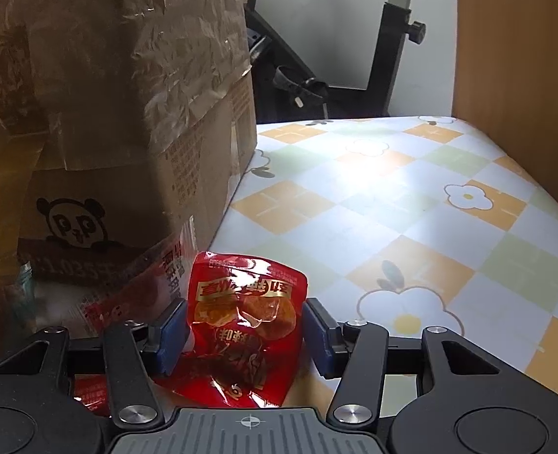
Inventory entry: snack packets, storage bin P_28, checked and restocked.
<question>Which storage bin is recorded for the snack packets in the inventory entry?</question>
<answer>Storage bin P_28</answer>
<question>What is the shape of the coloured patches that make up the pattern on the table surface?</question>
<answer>The coloured patches are diamond-shaped.</answer>
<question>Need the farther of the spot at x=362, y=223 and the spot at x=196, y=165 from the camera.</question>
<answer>The spot at x=362, y=223</answer>
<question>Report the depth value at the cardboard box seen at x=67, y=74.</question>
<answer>Approximately 11.9 cm</answer>
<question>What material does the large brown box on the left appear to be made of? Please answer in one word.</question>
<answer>Cardboard</answer>
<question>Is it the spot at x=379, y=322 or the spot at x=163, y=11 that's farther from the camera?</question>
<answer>The spot at x=379, y=322</answer>
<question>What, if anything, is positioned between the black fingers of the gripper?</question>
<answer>A shiny red packet</answer>
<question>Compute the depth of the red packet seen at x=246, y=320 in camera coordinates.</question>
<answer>Approximately 12.8 cm</answer>
